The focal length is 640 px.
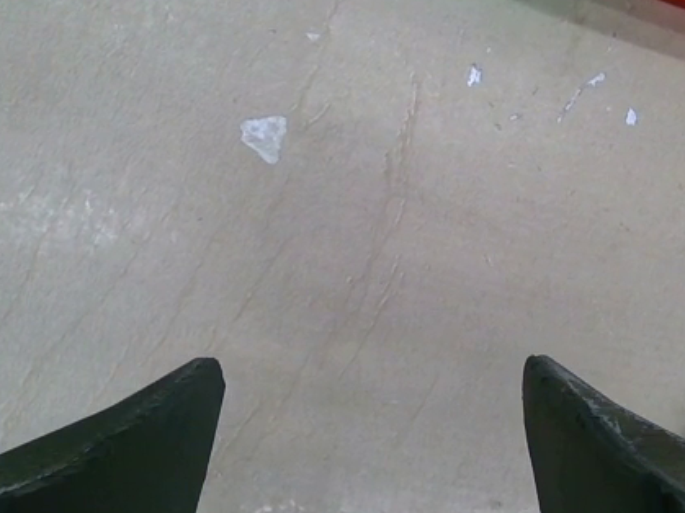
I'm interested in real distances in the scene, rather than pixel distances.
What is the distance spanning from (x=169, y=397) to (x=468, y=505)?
6.48 inches

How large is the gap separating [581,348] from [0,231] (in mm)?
217

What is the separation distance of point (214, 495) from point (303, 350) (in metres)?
0.059

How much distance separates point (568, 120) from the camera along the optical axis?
25.3cm

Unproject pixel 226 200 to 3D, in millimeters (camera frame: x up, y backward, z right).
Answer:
(20, -232, -41)

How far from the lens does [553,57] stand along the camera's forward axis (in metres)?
0.253

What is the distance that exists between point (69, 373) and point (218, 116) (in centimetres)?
10.2

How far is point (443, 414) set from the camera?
0.241m

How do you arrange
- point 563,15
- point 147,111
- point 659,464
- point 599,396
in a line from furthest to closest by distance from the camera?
point 563,15, point 147,111, point 599,396, point 659,464

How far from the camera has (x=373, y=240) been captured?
23.9cm

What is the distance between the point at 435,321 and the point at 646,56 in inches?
5.73

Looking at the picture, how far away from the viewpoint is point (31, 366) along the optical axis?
22.1 centimetres

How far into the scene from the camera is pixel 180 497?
12.2 centimetres

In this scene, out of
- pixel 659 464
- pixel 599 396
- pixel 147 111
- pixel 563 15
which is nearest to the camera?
pixel 659 464

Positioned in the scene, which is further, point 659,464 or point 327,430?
point 327,430

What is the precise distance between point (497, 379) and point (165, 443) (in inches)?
6.32

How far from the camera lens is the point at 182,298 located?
229 mm

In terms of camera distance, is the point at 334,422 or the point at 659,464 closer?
the point at 659,464

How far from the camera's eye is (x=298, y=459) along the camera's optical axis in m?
0.233

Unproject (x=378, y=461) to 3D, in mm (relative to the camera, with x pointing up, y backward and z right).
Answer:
(-77, -237, 14)

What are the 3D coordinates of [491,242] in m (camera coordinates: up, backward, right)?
(0.005, -0.246, 0.059)

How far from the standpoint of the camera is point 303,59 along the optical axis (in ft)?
0.780
